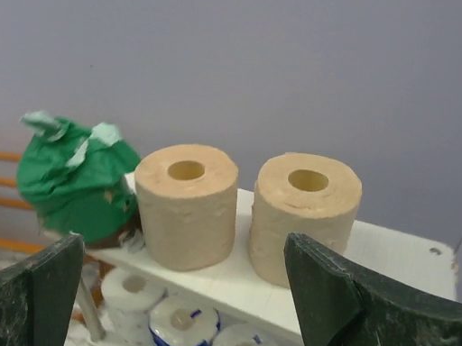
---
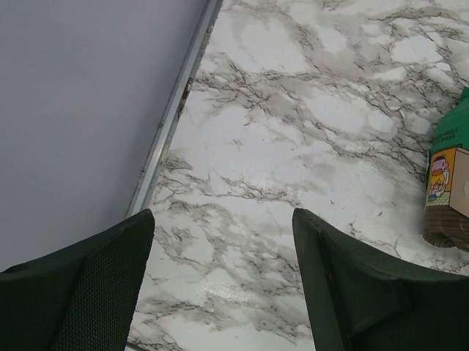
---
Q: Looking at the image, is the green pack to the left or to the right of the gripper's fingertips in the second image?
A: right
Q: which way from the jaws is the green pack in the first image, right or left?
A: left
